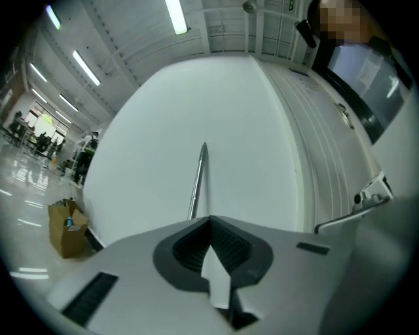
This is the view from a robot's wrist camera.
Input: Figure out whether the spot at pixel (276, 107) or the spot at pixel (138, 198) is nearer the camera. Answer in a sentence.
Output: The nearer to the camera, of the spot at pixel (138, 198) and the spot at pixel (276, 107), is the spot at pixel (138, 198).
Input: camera to the spot at pixel (159, 125) distance pls
In m, please. Use a full sentence.
Output: The camera's distance to the spot at pixel (159, 125) comes out to 0.502m.
Input: Straight-line distance, the spot at pixel (159, 125) to the spot at pixel (138, 198)? In m, please. Answer in a sentence.
Output: Measured point to point, the spot at pixel (159, 125) and the spot at pixel (138, 198) are 0.402m apart.
Input: What depth would a depth sensor at the camera report for the spot at pixel (248, 87)? In m, please. Answer in a sentence.
Output: Seen from the camera, the spot at pixel (248, 87) lies at a depth of 0.568m.
